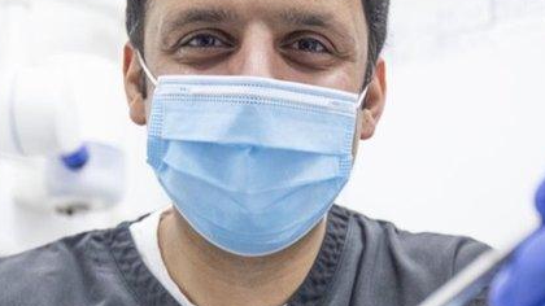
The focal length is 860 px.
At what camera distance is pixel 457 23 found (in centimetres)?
267

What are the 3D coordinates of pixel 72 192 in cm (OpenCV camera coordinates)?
(-43, 8, 181)

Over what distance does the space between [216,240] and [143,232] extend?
206mm

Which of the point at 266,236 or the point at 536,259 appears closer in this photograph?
the point at 536,259

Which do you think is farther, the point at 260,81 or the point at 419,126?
the point at 419,126

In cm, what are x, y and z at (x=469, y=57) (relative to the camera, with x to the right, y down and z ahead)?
(56, -27, 249)

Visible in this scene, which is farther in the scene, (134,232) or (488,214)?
(488,214)

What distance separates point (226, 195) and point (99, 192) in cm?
86

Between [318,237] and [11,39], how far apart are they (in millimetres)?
927

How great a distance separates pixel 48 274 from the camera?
3.91 feet

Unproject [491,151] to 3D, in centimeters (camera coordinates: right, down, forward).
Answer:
(61, 0, 241)

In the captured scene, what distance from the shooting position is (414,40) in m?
2.78

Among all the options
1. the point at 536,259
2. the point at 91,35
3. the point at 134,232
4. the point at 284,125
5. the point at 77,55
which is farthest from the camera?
the point at 91,35

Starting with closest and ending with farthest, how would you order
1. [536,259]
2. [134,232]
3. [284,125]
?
[536,259] < [284,125] < [134,232]

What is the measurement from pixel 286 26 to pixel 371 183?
1449 millimetres

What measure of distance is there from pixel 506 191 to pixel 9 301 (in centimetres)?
159

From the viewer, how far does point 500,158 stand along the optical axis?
240 centimetres

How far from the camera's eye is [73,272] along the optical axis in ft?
3.94

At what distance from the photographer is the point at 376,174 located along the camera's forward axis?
99.9 inches

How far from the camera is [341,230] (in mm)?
1257

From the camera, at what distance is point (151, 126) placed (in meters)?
1.11

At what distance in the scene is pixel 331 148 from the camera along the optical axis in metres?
1.07

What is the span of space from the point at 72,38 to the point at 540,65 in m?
1.27
